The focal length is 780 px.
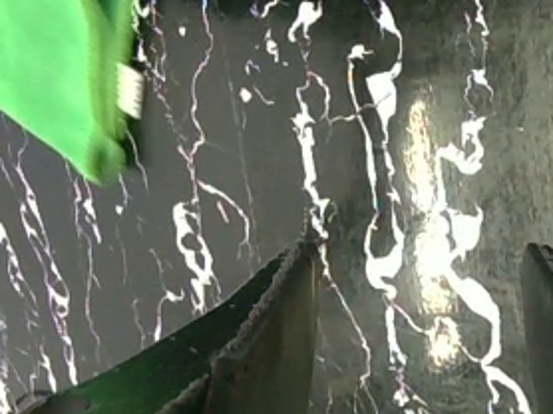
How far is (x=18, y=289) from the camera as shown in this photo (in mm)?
588

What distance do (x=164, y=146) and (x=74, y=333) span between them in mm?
185

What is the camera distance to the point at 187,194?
16.29 inches

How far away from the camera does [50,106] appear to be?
448 mm

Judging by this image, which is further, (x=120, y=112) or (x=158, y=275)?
(x=158, y=275)

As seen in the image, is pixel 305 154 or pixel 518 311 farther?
pixel 305 154

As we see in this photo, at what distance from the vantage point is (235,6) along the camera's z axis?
1.146 feet

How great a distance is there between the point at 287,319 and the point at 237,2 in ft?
0.831

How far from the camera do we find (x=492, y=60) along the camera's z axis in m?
0.263

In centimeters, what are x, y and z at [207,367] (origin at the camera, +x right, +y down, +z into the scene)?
(-0.7, 1.8, 9.1)

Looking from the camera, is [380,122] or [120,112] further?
[120,112]

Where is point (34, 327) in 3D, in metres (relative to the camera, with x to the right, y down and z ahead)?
(-0.163, 0.082, 0.586)

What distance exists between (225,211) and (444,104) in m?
0.147

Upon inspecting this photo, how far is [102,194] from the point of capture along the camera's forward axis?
0.473 metres

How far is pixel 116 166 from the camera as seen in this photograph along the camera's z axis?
44.8cm

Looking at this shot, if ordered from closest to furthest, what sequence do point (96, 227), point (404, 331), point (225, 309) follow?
1. point (225, 309)
2. point (404, 331)
3. point (96, 227)

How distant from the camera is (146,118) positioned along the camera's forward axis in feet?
1.383

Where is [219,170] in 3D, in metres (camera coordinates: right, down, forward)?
(-0.026, -0.018, 0.390)

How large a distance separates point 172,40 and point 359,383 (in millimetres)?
185

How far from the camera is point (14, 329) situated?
60.9 cm

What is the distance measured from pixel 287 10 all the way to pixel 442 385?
0.169 m

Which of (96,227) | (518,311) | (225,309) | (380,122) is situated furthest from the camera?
(96,227)

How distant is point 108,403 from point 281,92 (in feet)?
0.891
